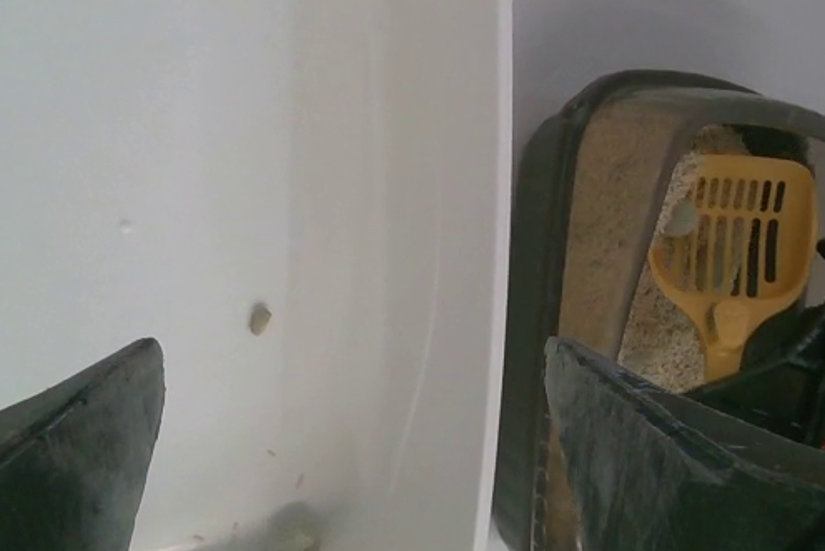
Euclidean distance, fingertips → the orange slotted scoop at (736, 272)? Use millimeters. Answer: 370
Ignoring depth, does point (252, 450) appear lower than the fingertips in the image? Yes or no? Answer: Yes
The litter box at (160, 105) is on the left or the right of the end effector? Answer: left
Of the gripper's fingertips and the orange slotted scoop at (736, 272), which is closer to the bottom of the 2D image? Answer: The gripper's fingertips
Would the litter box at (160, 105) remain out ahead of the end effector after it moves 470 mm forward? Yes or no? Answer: No
